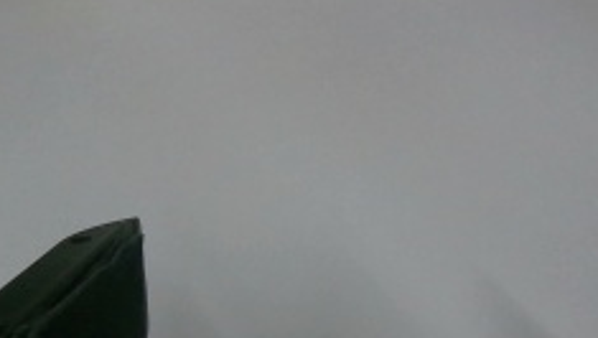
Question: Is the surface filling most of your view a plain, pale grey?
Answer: Yes, plain pale grey.

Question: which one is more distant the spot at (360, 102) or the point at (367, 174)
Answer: spot at (360, 102)

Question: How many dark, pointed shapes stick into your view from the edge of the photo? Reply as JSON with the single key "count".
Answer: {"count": 1}

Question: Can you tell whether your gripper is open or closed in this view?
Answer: No, only one dark part shows at the edge, so I can't tell whether it is open or closed.

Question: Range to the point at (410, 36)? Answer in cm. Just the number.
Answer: 26.2

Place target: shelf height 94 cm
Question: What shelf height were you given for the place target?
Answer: 94 cm

